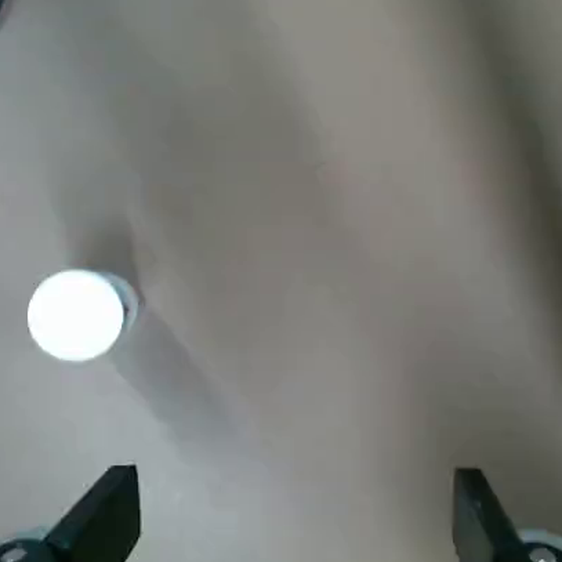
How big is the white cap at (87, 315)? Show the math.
True span: about 5.9 cm
Edges: (28, 315), (124, 315)
Span in the image = 124 - 28 = 96 px
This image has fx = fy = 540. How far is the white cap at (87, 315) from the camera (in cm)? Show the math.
Depth = focal length * true span / span in the image = 540 * 5.9 / 96 = 33.2 cm
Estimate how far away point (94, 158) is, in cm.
50.9
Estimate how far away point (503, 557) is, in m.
0.103
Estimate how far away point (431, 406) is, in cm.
61.6
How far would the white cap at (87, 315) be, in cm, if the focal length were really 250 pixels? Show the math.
Depth = focal length * true span / span in the image = 250 * 5.9 / 96 = 15.4 cm
